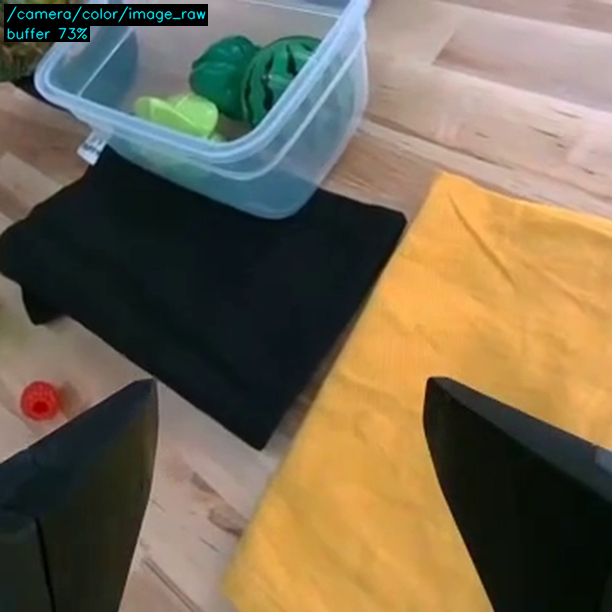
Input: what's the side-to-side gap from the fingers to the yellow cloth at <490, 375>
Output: right: 9.9 cm
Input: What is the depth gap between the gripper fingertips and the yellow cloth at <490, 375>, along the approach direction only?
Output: about 12.5 cm
